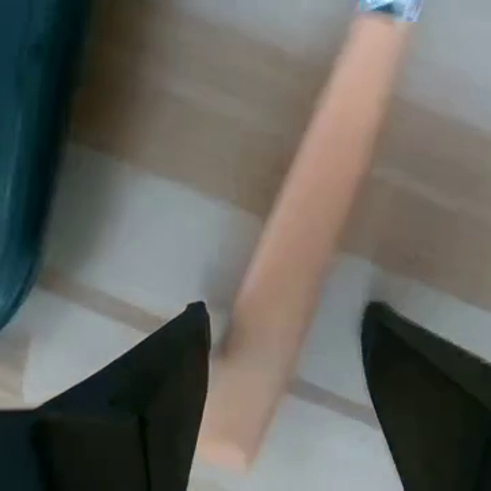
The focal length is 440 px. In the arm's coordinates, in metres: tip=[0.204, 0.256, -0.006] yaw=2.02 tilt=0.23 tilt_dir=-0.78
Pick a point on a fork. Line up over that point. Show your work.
Fork: at (311, 218)
Spot straight below the gripper: (285, 322)
Gap right in the picture ≈ 0.004 m
Gap up in the picture ≈ 0.027 m
Picture right, in the arm's axes = (cos(yaw), sin(yaw)) = (cos(2.02), sin(2.02)) = (-0.434, 0.901)
Picture up, in the arm's axes = (-sin(yaw), cos(yaw)) = (-0.901, -0.434)
Move = gap right × picture right + gap up × picture up = 0.004 × (-0.434, 0.901) + 0.027 × (-0.901, -0.434) = (-0.026, -0.008) m
Goal = tip + move = (0.204, 0.256) + (-0.026, -0.008) = (0.178, 0.248) m
Distance to move = √((-0.026)² + (-0.008)²) = 0.027 m
Already lined up (within 0.02 m)? 0.027 ≥ 0.02, so no
